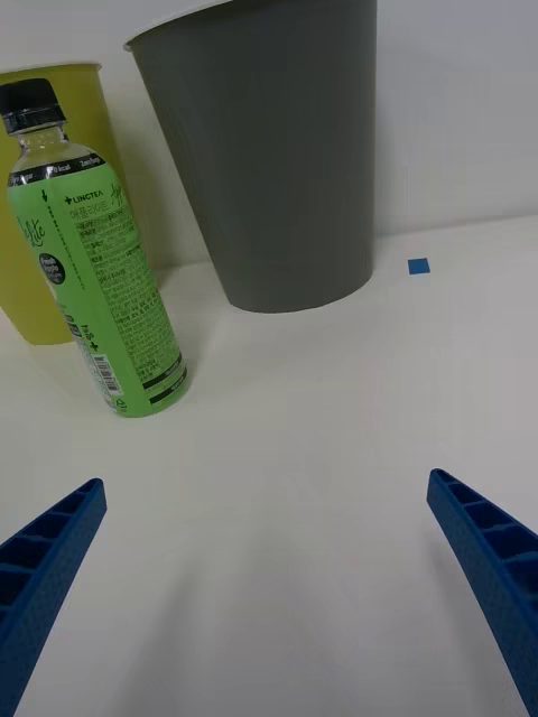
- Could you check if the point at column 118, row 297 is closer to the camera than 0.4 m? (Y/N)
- Y
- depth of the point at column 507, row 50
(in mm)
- approx. 421 mm
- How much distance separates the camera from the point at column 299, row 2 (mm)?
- approx. 275 mm
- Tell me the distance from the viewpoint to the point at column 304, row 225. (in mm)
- approx. 363 mm
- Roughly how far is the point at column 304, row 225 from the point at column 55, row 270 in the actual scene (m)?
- approx. 0.197 m
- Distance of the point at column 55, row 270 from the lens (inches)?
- approx. 10.0 in
